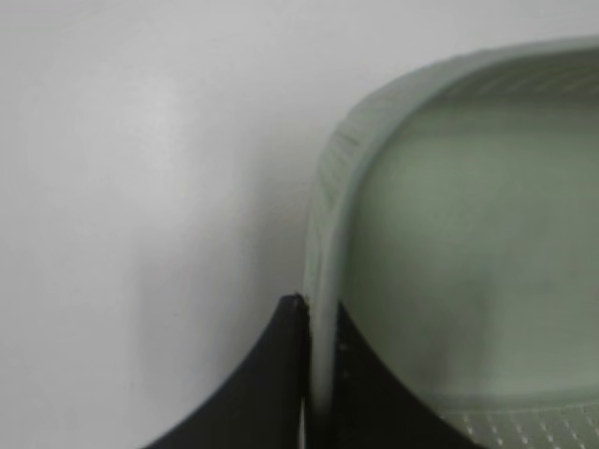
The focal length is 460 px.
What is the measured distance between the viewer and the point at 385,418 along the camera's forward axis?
6.8 centimetres

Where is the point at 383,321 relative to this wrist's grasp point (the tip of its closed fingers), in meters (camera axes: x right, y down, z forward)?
(0.030, 0.012, 0.059)

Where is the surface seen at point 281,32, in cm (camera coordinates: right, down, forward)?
(-0.8, -7.3, 19.1)

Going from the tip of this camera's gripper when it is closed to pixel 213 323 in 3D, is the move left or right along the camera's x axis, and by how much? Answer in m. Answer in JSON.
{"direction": "left", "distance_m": 0.040}

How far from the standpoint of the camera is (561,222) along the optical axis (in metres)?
0.180

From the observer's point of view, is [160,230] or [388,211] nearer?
[388,211]

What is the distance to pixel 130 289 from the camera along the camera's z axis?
19.6cm

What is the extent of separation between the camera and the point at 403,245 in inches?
6.81

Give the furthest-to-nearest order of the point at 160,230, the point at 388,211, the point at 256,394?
the point at 160,230 > the point at 388,211 > the point at 256,394

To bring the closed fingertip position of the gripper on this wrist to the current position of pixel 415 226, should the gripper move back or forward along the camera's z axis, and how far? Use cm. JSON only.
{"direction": "forward", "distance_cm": 5.1}

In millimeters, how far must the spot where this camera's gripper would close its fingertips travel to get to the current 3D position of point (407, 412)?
52

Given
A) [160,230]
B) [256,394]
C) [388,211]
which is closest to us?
[256,394]

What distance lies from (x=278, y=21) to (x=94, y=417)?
7.30 inches

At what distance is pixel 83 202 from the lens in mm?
188

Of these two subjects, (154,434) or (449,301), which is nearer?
(449,301)

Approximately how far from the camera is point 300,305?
111 millimetres

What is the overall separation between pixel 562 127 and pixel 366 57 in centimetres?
8.1

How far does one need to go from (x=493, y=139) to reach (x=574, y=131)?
0.106ft

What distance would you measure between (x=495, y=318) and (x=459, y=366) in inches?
0.97

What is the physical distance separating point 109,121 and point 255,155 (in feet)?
0.194

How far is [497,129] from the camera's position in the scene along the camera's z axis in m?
0.169

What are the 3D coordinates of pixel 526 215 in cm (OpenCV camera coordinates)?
(8.7, 0.2, 17.8)

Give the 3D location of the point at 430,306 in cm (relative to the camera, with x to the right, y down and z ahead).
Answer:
(5.1, 3.8, 18.1)

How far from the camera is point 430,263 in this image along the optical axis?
176mm

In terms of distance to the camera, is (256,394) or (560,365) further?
(560,365)

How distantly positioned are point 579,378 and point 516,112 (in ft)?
0.397

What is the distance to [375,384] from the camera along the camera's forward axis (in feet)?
0.256
